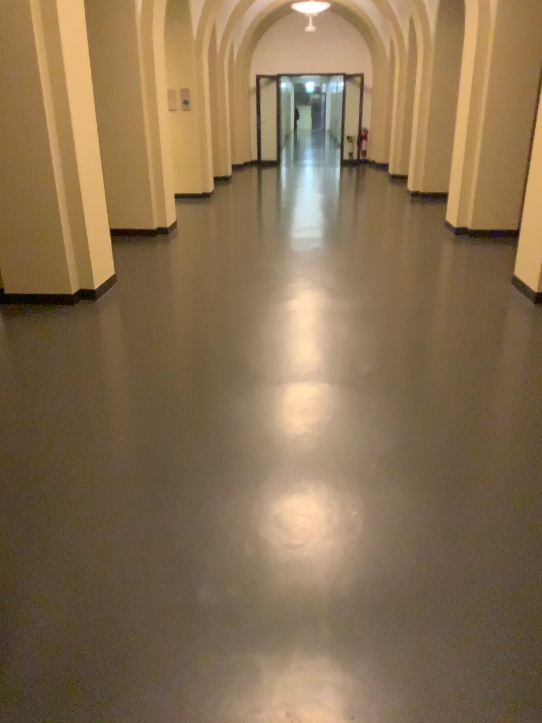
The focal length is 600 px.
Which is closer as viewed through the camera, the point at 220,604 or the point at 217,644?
the point at 217,644

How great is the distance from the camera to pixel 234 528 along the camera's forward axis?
2.18m

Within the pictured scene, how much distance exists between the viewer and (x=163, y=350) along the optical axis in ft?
12.4

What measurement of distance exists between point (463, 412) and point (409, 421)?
296 mm

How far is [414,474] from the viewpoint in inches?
97.6

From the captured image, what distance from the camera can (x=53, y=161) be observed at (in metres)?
4.37

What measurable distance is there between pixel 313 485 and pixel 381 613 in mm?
684

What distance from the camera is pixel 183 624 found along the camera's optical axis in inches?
69.6

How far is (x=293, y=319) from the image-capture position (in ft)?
14.1

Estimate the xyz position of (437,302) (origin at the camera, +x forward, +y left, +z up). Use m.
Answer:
(4.61, -1.30, 0.40)

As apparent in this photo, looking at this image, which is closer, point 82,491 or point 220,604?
point 220,604

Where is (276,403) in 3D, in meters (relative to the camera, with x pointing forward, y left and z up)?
(3.09, -0.04, -0.26)

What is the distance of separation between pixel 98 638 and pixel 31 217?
358 cm

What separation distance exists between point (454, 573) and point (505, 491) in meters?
0.56

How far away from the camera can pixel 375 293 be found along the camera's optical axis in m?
4.83

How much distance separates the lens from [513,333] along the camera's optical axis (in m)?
3.99

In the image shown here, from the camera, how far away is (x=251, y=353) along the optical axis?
373 centimetres

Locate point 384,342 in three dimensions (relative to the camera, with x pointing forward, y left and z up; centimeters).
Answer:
(388, -74, 8)

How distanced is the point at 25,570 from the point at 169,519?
1.67 feet

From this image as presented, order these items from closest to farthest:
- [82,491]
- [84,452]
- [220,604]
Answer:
[220,604]
[82,491]
[84,452]

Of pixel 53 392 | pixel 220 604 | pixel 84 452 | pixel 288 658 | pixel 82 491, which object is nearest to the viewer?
pixel 288 658

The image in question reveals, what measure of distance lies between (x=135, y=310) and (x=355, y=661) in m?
3.35

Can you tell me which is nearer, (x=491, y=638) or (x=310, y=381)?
(x=491, y=638)
